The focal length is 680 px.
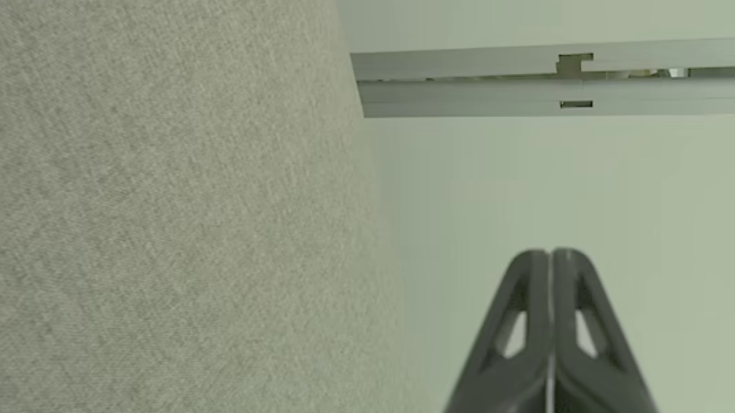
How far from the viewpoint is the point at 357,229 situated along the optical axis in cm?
40.8

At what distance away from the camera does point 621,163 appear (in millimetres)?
699

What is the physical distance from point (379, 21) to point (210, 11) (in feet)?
1.468

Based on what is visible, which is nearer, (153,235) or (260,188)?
(153,235)

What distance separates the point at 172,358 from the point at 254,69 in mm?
125

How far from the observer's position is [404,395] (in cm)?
47.3

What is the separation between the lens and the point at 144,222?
0.232 meters

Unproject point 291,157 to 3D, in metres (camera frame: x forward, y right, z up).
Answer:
(0.331, -0.033, 0.024)

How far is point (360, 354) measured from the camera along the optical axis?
0.398m

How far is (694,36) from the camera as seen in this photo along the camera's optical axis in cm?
60.7

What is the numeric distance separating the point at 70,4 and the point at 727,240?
70.3 cm

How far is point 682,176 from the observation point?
0.684 metres

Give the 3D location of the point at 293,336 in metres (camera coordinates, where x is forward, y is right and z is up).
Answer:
(0.320, -0.032, -0.059)

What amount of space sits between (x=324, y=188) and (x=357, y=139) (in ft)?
0.208

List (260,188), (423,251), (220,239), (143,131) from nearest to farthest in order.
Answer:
(143,131) < (220,239) < (260,188) < (423,251)

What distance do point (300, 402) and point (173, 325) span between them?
0.100 meters

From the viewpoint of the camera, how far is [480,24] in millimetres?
668

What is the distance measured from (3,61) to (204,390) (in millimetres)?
126

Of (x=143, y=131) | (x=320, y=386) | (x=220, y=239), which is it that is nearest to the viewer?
(x=143, y=131)

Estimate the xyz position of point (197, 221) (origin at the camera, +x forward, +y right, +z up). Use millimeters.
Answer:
(257, -58, -5)

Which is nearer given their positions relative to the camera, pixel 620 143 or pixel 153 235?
pixel 153 235

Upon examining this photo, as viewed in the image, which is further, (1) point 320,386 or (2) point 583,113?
(2) point 583,113

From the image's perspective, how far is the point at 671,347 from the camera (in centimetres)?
80.5
